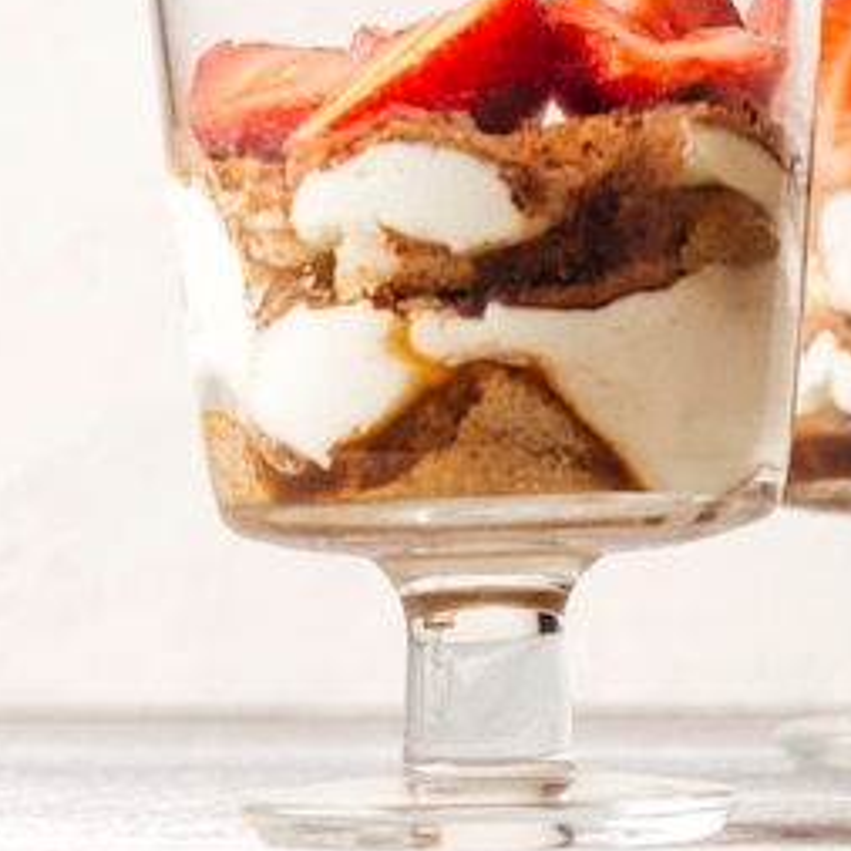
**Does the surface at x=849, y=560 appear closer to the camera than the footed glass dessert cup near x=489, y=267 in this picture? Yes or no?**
No.

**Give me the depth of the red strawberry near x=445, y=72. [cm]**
About 54 cm.

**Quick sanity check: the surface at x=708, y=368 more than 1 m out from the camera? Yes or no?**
No.

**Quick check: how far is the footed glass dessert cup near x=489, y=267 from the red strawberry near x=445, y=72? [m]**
About 0.02 m.

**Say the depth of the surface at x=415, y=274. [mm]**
About 544 mm.

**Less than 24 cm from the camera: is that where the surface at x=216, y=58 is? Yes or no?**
No.

